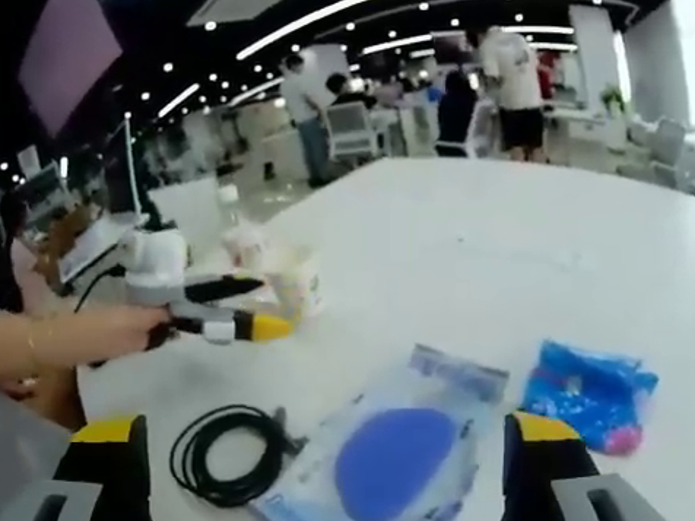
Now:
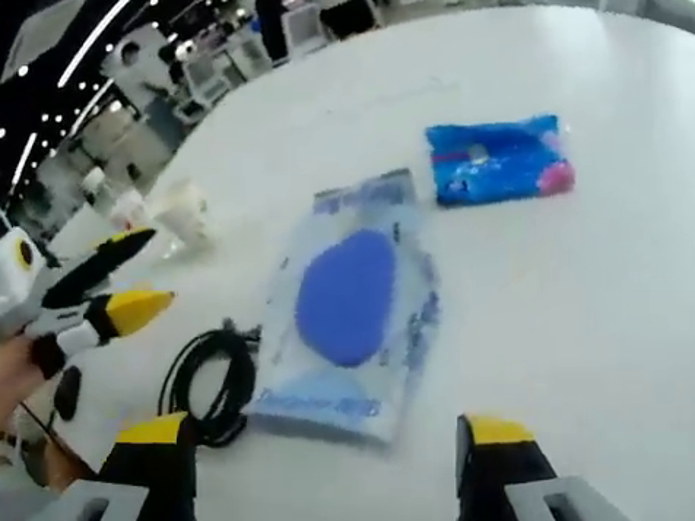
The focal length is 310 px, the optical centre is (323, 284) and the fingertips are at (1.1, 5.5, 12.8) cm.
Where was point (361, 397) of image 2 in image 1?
out of view
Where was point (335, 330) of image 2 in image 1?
[363, 485]
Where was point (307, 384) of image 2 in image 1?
[315, 513]
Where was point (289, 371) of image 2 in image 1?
[308, 494]
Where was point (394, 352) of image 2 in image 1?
out of view
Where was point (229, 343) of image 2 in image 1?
[271, 432]
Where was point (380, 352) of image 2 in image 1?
out of view
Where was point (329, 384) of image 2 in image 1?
out of view
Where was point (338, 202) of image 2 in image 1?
[432, 366]
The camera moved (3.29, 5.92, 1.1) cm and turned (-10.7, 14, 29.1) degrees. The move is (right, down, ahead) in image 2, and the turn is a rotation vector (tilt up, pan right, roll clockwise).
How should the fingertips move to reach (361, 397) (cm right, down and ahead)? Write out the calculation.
Match in image 1: out of view, so can't triangulate
Depth: about 17.5 cm
Right of the camera: about 2.3 cm
Down from the camera: about 6.7 cm
From the fingertips = (right, down, depth) - fingertips = (2.3, 6.7, 17.5) - (1.1, 5.5, 12.8) = (1.2, 1.2, 4.7) cm
Between the fingers? no
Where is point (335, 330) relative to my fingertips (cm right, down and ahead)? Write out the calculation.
Match in image 1: (363, 485)
Lens distortion: too large to triangulate
Depth: about 21.3 cm
Right of the camera = (x - centre x) * depth / focal length = (335 - 323) * 21.3 / 310 = 0.8 cm
Down from the camera = (y - centre y) * depth / focal length = (330 - 284) * 21.3 / 310 = 3.2 cm
From the fingertips = (right, down, depth) - fingertips = (0.8, 3.2, 21.3) - (1.1, 5.5, 12.8) = (-0.3, -2.3, 8.5) cm
Between the fingers? no
